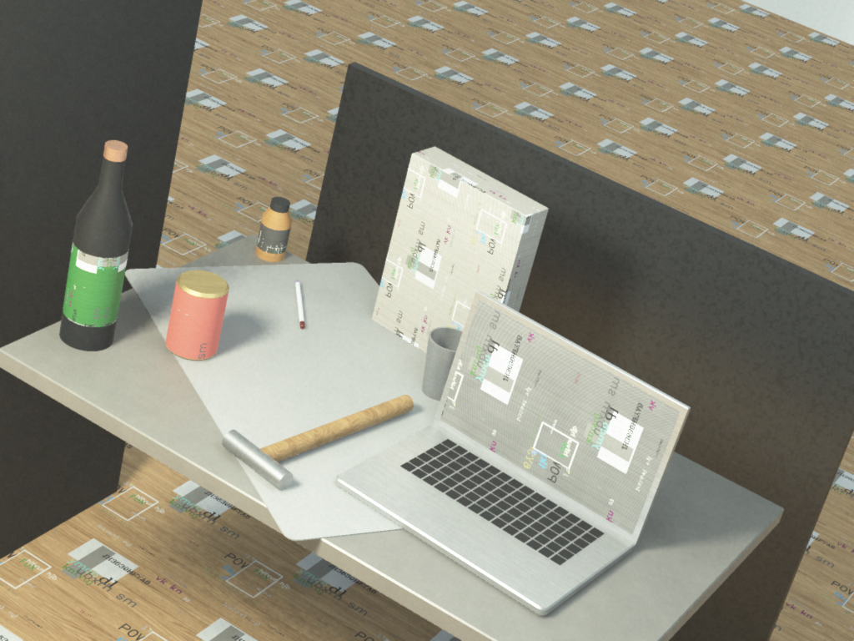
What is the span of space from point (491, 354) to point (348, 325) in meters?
0.355

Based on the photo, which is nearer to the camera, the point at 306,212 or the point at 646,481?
the point at 646,481

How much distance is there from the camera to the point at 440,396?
2.632 meters

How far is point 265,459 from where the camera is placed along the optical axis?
2.363 meters

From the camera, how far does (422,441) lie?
250.9 centimetres

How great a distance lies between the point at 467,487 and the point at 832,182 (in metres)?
3.304

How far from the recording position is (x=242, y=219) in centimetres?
439.0

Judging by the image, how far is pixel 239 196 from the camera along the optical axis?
4491mm

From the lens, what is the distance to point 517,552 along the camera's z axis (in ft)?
7.655

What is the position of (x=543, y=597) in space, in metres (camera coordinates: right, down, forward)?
(0.144, 0.343, 2.264)

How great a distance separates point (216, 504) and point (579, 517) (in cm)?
111.0

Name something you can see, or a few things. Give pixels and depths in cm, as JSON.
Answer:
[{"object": "laptop", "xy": [528, 461], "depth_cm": 248.3}, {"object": "bottle", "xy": [274, 231], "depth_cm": 286.4}]

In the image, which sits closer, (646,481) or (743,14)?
(646,481)

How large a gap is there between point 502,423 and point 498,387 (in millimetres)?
50

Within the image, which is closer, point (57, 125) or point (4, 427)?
point (57, 125)

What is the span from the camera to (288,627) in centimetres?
311.5

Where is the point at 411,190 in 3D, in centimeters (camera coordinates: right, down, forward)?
(-2.3, -19.0, 268.1)

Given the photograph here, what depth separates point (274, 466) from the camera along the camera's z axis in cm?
235.4
